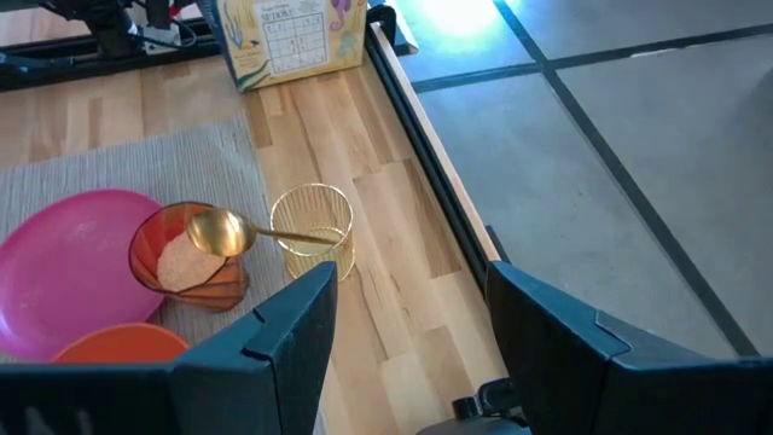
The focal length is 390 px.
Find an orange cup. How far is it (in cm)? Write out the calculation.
Location: (127, 343)
Edge pixels: (73, 343), (186, 343)
Apparent size = 186 - 73 = 113 px
Physical size: about 9.6 cm
Depth = focal length * physical size / apparent size = 390 * 9.6 / 113 = 33.1 cm
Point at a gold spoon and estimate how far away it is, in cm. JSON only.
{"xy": [224, 231], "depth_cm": 31.2}
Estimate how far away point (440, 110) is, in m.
1.727
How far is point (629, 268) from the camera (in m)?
1.403
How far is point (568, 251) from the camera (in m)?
1.421
